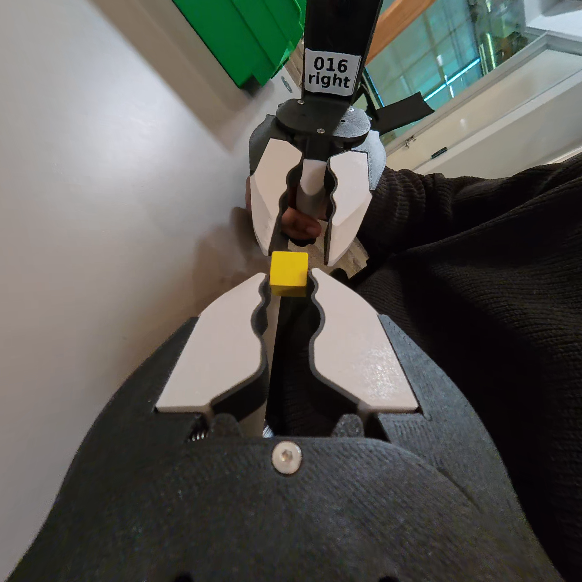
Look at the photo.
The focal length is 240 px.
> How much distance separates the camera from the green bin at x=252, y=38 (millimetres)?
around 271 millimetres
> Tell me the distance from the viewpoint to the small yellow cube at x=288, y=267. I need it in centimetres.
around 13.3 centimetres
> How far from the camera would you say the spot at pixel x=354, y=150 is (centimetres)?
around 17.7 centimetres
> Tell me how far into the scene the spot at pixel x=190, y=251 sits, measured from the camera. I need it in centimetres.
around 16.3 centimetres
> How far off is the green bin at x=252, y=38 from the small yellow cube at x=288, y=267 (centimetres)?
around 30.5 centimetres
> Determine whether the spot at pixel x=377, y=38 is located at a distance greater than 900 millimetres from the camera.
yes
